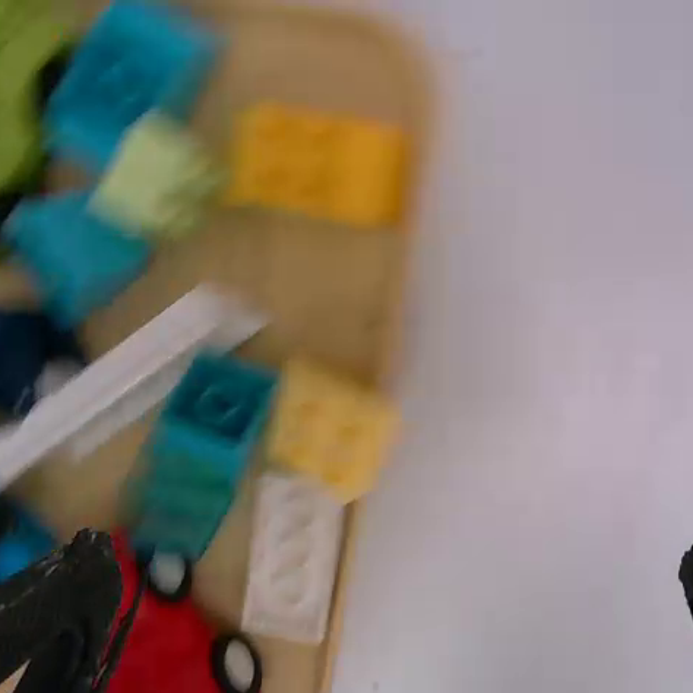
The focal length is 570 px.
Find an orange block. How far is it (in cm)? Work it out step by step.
Position in the image: (317, 164)
Opposite edges: (232, 148), (409, 181)
Span in pixels = √((409 − 232)² + (181 − 148)²) = 180 px
Real span ≈ 6.2 cm
Distance from the camera = focal length × real span ÷ span in pixels = 570 × 6.2 ÷ 180 = 19.6 cm
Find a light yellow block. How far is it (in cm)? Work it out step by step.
Position in the image: (332, 427)
Opposite edges: (273, 405), (384, 460)
Span in pixels = √((384 − 273)² + (460 − 405)²) = 124 px
Real span ≈ 4.4 cm
Distance from the camera = focal length × real span ÷ span in pixels = 570 × 4.4 ÷ 124 = 20.2 cm
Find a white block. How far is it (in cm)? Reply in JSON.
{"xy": [294, 556], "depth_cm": 21.7}
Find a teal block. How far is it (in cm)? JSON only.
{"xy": [221, 396], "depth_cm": 20.4}
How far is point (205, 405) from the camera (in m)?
0.205
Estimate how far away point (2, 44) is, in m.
0.187
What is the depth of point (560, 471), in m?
0.219
